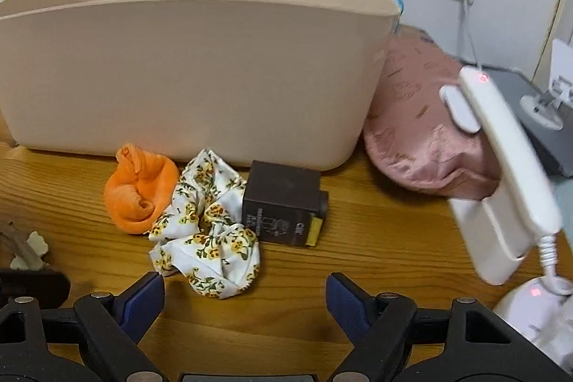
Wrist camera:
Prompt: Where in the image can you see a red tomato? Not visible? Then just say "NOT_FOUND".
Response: NOT_FOUND

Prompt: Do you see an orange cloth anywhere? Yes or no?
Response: Yes.

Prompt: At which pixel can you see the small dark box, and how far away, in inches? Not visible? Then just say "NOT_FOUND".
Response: (283, 209), 7.0 inches

